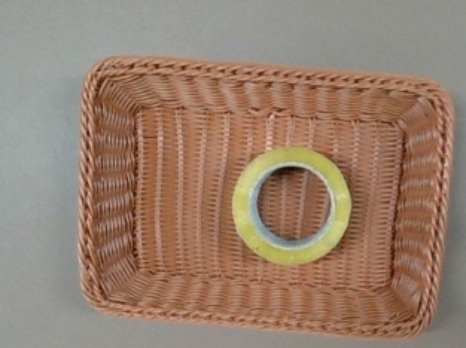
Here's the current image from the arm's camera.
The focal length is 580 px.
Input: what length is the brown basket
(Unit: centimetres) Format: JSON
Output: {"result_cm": 34.5}
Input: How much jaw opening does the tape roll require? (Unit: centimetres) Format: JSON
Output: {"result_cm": 11.3}
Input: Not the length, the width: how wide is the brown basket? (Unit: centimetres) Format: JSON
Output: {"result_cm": 24.4}
